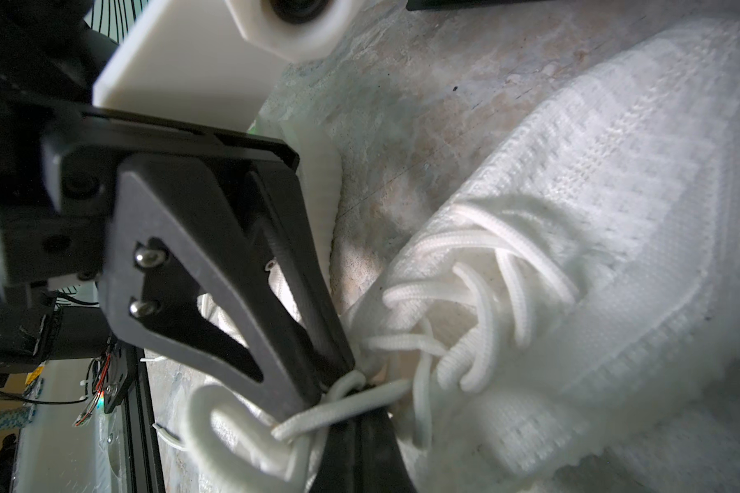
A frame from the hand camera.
From where the picture was taken, the shoe at pixel (602, 321) is about 77 mm away.
To bring the jaws onto the shoe at pixel (602, 321) vertically in the wrist view, the gripper should travel 36 mm up.
Compared with the fingertips, the shoe at pixel (602, 321) sits off to the side by 68 mm right.
